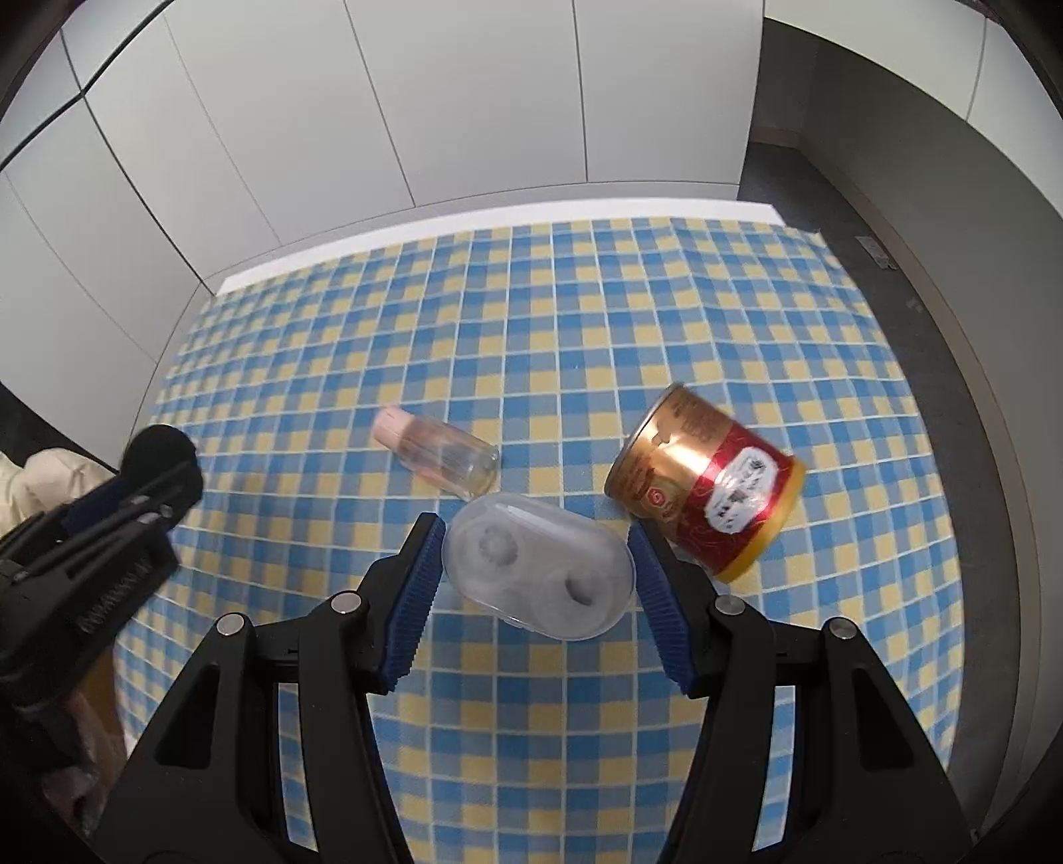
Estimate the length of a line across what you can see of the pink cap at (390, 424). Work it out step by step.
True size ~ 2.0 cm
Edges: (380, 443), (399, 408)
Size in pixels = sqrt((399 - 380)**2 + (443 - 408)**2) = 40 px
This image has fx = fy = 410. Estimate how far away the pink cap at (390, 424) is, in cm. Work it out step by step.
Depth = focal length * true size / size in pixels = 410 * 2.0 / 40 = 20.5 cm
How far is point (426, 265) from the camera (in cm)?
28.1
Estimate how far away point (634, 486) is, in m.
0.150
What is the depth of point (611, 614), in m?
0.107
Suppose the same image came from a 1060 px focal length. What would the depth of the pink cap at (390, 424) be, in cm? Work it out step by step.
Depth = focal length * true size / size in pixels = 1060 * 2.0 / 40 = 53.0 cm
